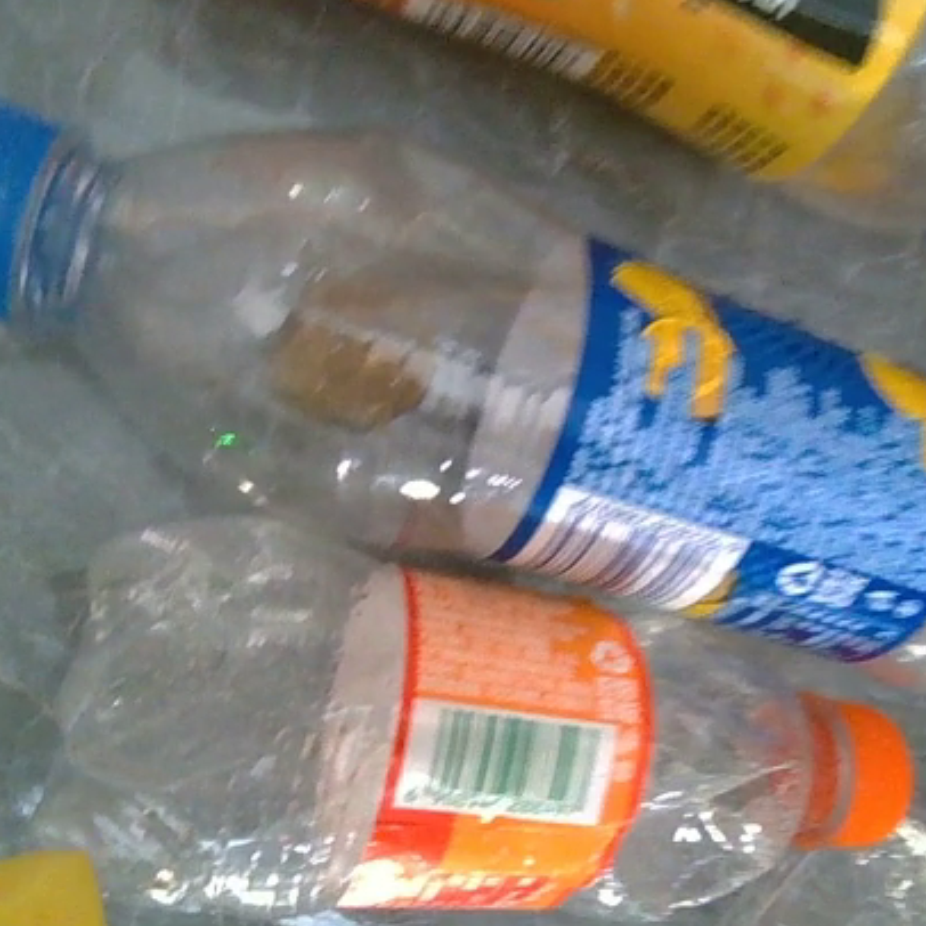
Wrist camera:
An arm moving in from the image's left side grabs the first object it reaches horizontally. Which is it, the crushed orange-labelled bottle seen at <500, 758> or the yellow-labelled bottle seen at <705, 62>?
The crushed orange-labelled bottle.
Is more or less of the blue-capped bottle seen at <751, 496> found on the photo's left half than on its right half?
Less.
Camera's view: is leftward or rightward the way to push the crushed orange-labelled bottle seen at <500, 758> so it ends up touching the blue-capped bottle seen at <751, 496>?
Rightward.
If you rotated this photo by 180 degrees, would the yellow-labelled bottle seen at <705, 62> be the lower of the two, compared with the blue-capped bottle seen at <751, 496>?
Yes.
